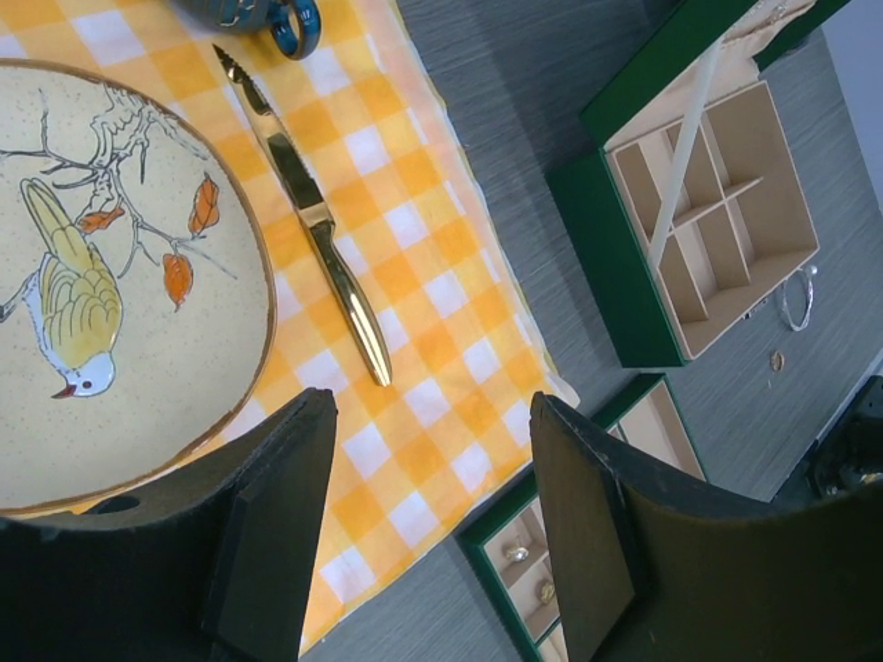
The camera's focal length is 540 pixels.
Prompt: Should someone who says the gold knife located at <308, 200> appears right of the gripper in the wrist camera view be corrected?
Response: yes

Prompt: Laying a cloth over one half of the frame, right or left, which half leaves the gold knife located at <308, 200> covered?
Response: left

